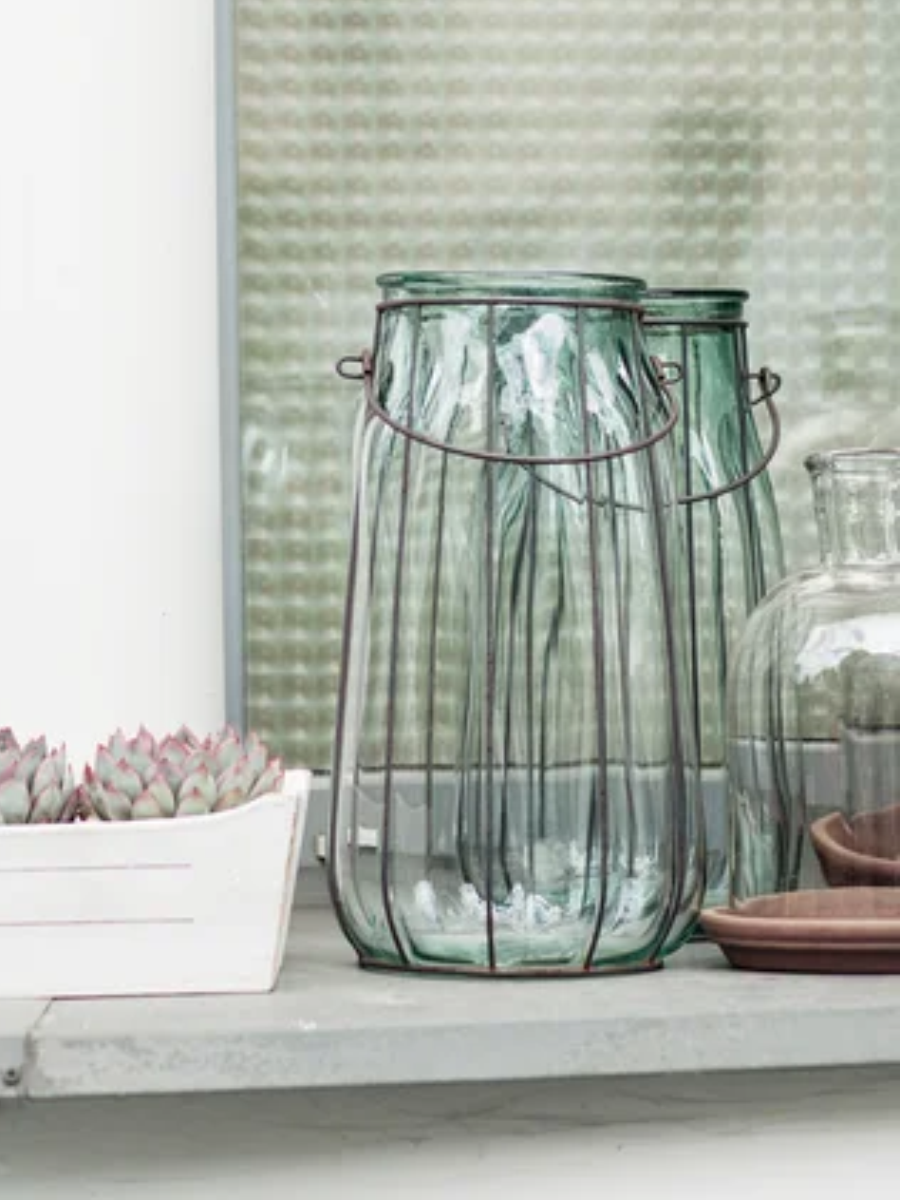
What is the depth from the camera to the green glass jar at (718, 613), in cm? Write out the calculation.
Edges: (660, 287), (722, 897)
Real span across the line of sight ~ 28.8 cm
Span in pixels = sqrt((722 - 660)**2 + (897 - 287)**2) = 613 px
Focal length ~ 4730 px
Depth = focal length * real span / span in pixels = 4730 * 28.8 / 613 = 222.2 cm
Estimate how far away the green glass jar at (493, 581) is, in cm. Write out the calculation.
Edges: (515, 272), (515, 973)
Real span across the line of sight ~ 30.9 cm
Span in pixels = 973 - 272 = 701 px
Depth = focal length * real span / span in pixels = 4730 * 30.9 / 701 = 208.5 cm
